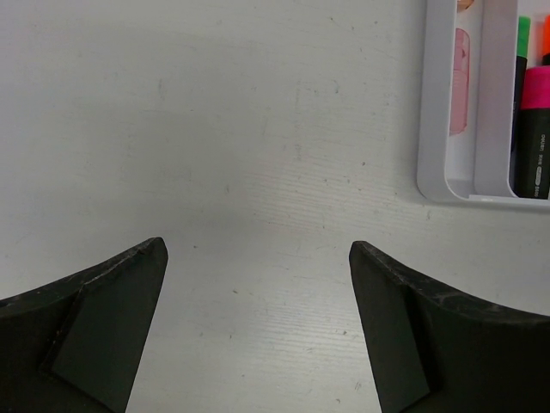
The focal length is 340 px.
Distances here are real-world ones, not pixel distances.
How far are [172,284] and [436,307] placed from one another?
224 mm

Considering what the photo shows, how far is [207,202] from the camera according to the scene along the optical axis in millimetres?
268

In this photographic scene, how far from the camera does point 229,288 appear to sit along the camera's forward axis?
26.7 centimetres

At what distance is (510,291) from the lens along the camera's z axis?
0.279 metres

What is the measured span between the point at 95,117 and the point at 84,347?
0.739 feet

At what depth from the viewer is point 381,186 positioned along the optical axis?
0.902 feet

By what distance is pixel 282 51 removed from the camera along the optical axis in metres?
0.273

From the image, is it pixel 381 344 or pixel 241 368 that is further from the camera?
pixel 241 368

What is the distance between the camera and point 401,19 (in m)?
0.278

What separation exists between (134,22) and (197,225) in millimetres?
170

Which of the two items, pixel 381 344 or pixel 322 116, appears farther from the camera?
pixel 322 116

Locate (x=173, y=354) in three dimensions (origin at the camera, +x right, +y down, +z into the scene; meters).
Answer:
(-0.075, 0.113, 0.264)

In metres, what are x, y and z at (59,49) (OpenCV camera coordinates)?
(-0.165, -0.127, 0.264)

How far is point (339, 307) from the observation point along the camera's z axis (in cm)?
27.1

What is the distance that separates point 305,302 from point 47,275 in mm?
203

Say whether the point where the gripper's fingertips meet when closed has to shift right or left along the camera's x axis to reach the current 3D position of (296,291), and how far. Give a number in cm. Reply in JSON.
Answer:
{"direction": "right", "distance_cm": 2.7}

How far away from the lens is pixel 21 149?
0.856 feet

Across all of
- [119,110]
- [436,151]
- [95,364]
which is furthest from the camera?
[119,110]

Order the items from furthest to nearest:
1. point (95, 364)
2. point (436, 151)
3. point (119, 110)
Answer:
point (119, 110)
point (436, 151)
point (95, 364)

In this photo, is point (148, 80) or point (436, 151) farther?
point (148, 80)

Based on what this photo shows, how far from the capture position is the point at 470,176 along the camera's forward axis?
27.6 cm

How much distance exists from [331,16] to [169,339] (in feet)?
0.954

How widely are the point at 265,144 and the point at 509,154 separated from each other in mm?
179

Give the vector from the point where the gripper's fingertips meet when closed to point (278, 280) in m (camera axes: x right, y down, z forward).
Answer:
(0.013, 0.040, 0.120)

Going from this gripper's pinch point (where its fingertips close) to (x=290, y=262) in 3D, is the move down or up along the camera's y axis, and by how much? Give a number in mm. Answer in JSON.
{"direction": "down", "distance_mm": 26}

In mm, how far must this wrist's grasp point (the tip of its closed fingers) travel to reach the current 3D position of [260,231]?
120

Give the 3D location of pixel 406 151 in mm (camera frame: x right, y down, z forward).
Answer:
(114, -48, 276)
